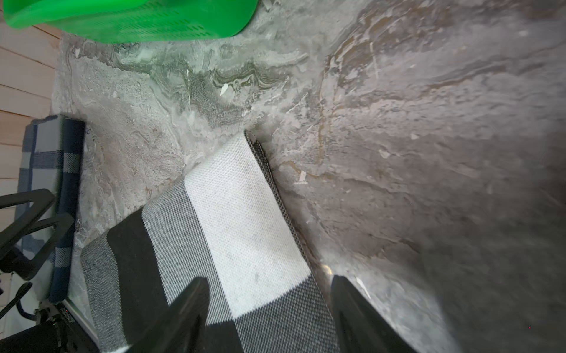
**Question:** How far from the camera would you say the spot at [207, 21] is? I need it in centimeters.
**Answer:** 17.2

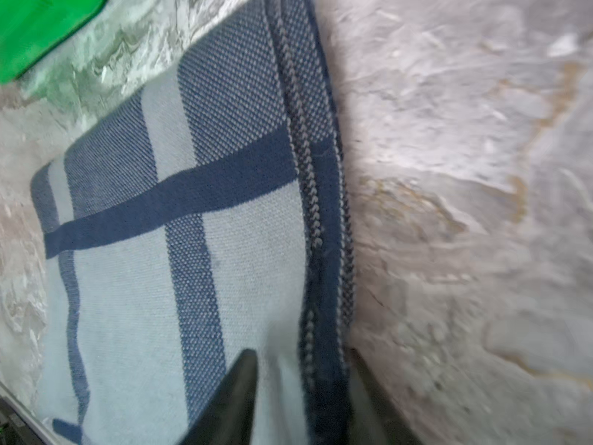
**Question:** How far from the camera would you say the spot at [23, 427] is? I need it in centimeters.
**Answer:** 31.1

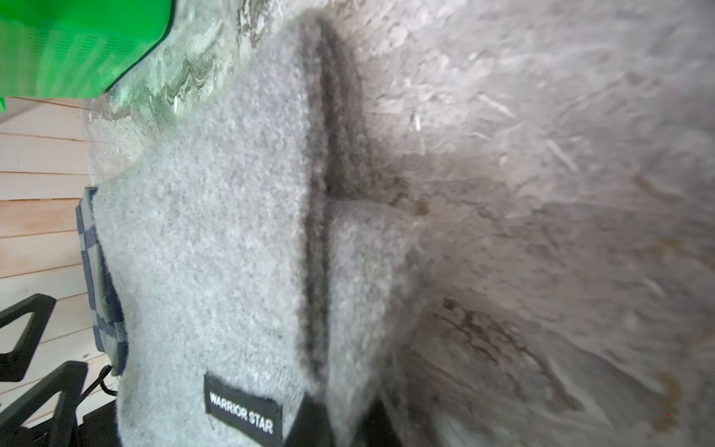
**Question:** How far from the camera would you say the spot at [267, 414] is? I need it in centimeters.
**Answer:** 10.7

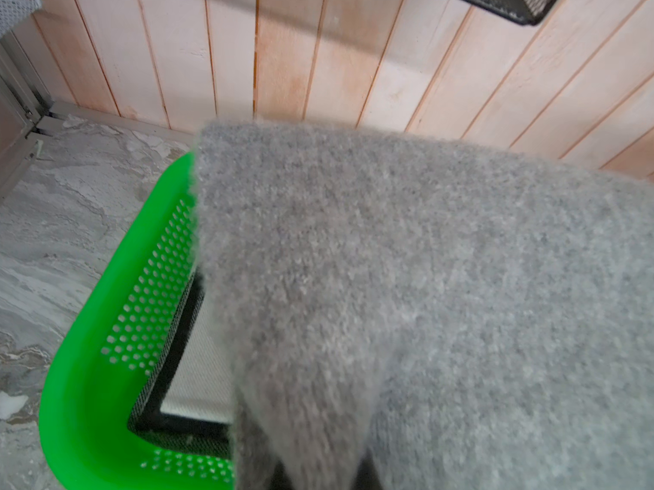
**Question:** How far from the camera would you say the spot at [343, 405] is? I need it in centimeters.
**Answer:** 9.1

